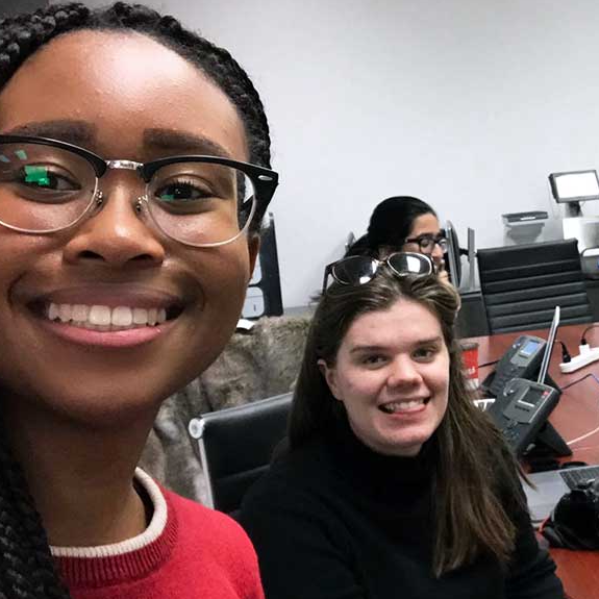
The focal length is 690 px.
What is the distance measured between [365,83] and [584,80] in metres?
1.57

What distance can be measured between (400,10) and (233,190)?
4503 millimetres

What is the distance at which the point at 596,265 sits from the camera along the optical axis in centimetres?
423

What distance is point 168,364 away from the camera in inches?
19.1

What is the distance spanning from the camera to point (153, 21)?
548 mm

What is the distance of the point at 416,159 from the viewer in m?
4.65

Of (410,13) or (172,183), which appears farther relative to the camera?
(410,13)

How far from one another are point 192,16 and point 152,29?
4161 millimetres

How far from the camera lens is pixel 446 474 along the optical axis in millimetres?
1273

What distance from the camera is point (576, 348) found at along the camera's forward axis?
2.91 meters

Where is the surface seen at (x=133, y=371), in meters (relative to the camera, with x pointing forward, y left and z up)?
(0.46, 0.11, -0.05)

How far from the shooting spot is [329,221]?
4569mm

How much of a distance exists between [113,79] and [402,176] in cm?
430

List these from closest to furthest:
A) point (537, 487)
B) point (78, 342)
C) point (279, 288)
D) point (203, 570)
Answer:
1. point (78, 342)
2. point (203, 570)
3. point (537, 487)
4. point (279, 288)

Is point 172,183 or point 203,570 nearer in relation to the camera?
point 172,183

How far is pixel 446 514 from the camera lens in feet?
4.00

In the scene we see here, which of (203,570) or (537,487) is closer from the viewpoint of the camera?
(203,570)

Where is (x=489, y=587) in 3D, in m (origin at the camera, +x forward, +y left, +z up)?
(1.23, -0.35, -0.53)

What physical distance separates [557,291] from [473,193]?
125 cm

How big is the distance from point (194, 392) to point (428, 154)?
10.4 feet

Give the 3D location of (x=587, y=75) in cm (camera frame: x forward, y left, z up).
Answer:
(479, -200, 155)

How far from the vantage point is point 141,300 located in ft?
1.52

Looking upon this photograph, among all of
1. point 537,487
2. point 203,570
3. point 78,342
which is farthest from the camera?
point 537,487
